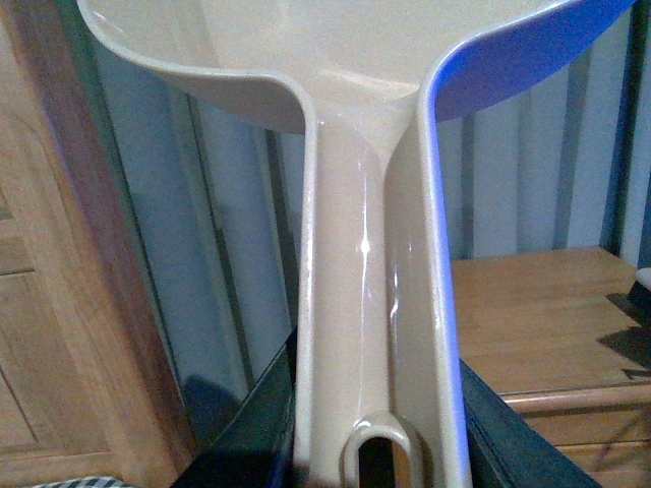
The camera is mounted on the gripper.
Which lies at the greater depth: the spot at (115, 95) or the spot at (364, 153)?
the spot at (115, 95)
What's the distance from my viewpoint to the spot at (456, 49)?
84 millimetres
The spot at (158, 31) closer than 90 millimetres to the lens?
no
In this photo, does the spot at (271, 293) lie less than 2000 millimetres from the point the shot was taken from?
yes
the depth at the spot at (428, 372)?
69 millimetres
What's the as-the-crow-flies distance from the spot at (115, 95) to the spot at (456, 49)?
734 millimetres
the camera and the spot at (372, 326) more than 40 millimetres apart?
yes
